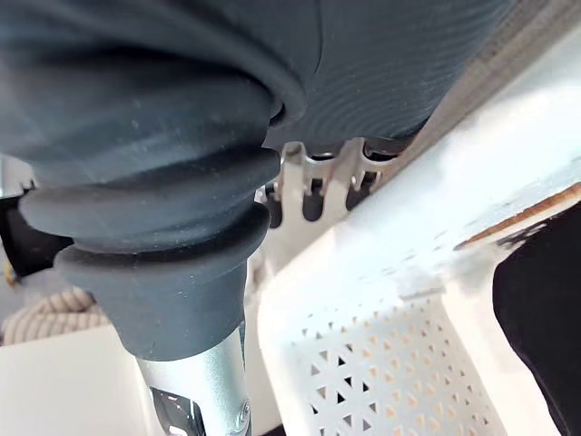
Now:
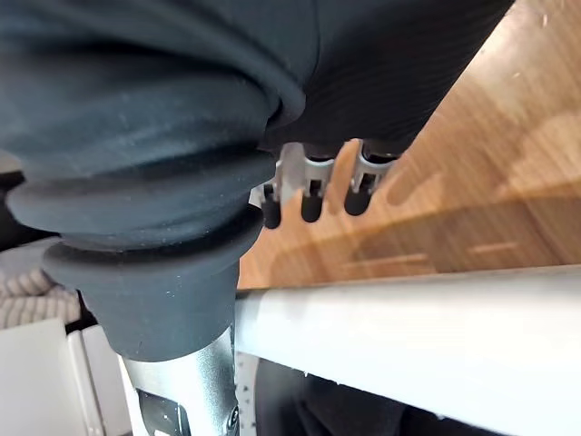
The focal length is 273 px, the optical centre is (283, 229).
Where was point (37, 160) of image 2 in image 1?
on the gripper
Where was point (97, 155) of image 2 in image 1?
on the gripper
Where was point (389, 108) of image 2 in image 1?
on the gripper
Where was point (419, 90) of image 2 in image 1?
on the gripper
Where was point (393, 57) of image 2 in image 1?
on the gripper
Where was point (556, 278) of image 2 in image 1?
out of view
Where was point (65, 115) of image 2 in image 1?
on the gripper
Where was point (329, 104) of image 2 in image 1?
on the gripper
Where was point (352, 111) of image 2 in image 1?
on the gripper
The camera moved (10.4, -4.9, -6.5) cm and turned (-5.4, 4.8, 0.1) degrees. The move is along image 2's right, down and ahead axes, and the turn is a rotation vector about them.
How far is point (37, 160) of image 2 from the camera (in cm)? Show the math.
Same point in image 1: it moves with the camera, so can't triangulate
Depth ≈ 4.3 cm
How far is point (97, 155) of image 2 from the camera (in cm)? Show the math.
Same point in image 1: it moves with the camera, so can't triangulate
Depth ≈ 4.3 cm
